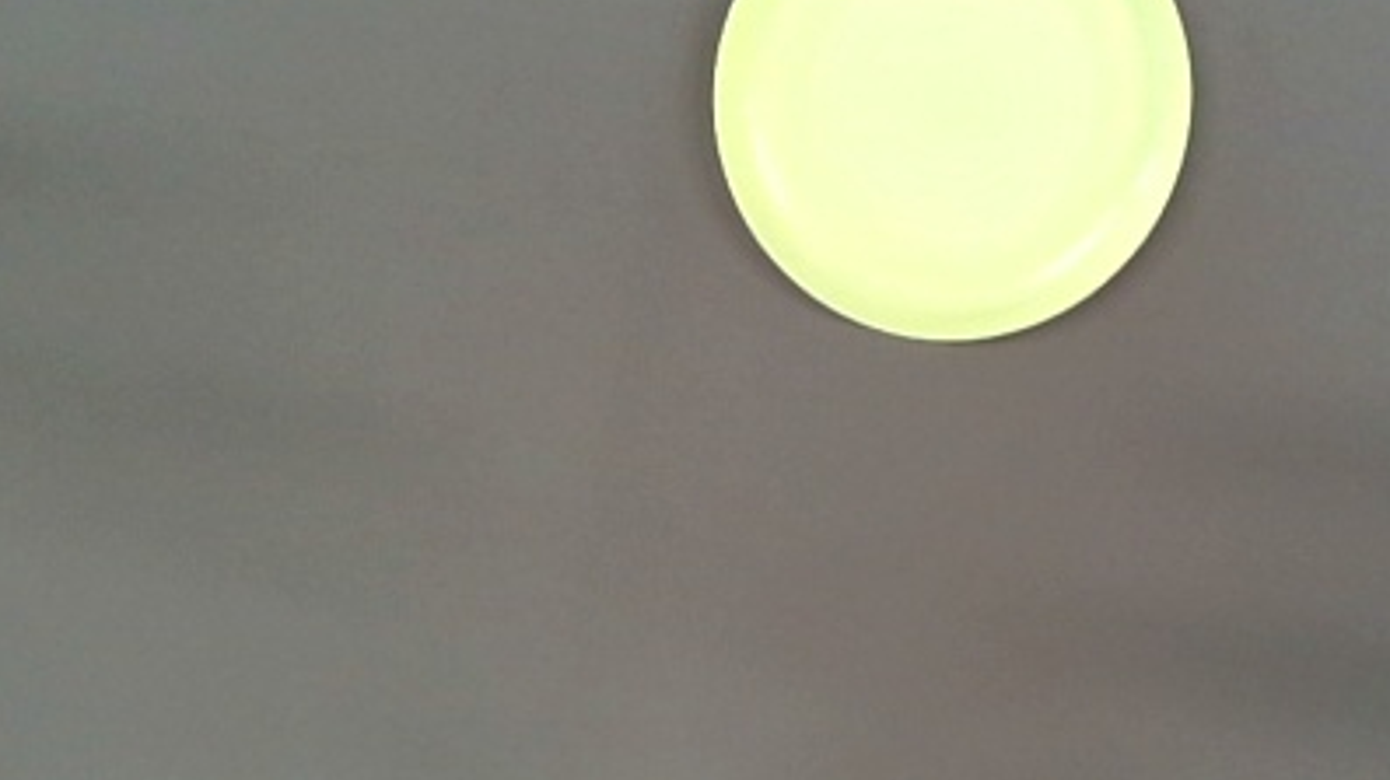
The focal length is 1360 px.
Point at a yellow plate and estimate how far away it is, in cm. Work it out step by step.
Location: (954, 96)
Edges: (712, 97), (1192, 97)
Size in pixels = 1192 − 712 = 480 px
True size ≈ 19.0 cm
Distance from the camera = focal length × true size ÷ size in pixels = 1360 × 19.0 ÷ 480 = 53.8 cm
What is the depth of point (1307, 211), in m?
0.548
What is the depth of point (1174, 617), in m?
0.607
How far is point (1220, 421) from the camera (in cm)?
57.7
